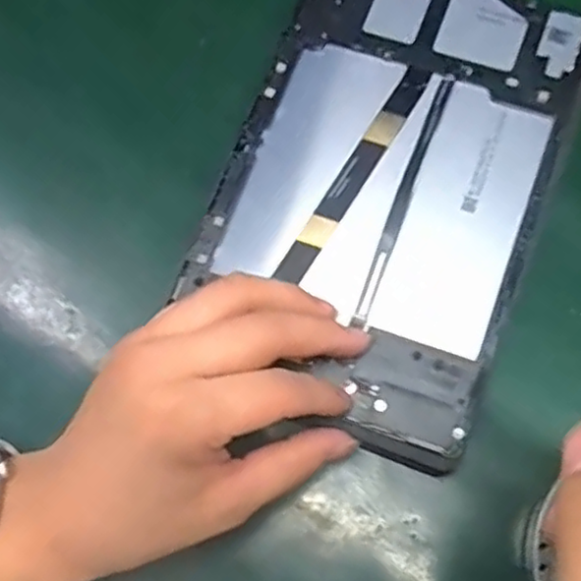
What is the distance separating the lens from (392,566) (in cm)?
30.5

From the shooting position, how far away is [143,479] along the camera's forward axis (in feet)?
0.839

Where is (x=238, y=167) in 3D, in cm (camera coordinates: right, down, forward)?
(-2.5, -6.0, 35.6)

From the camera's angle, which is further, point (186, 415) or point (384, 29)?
point (384, 29)

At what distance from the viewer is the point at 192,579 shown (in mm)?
318

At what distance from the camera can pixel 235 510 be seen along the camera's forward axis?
0.927 feet

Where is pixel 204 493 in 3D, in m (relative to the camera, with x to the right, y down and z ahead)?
(-0.033, 0.079, 0.270)

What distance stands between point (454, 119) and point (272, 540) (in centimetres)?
22.2

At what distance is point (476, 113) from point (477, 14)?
0.058m

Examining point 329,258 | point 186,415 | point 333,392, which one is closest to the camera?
point 186,415

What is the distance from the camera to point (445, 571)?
30.3 centimetres

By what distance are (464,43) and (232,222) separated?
0.494ft

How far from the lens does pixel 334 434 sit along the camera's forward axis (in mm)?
304

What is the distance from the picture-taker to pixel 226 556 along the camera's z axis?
31.9cm

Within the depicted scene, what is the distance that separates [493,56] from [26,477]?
0.978 ft

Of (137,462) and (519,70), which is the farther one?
(519,70)

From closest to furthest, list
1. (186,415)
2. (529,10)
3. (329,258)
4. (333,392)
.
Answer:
(186,415), (333,392), (329,258), (529,10)

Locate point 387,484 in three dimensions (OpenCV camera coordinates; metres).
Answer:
(0.046, 0.091, 0.320)

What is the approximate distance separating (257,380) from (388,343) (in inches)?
2.91

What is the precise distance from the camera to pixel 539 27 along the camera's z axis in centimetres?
36.7

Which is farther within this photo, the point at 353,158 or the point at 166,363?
the point at 353,158

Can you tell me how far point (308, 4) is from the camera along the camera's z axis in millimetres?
381

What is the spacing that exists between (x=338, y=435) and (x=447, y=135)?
6.20 inches
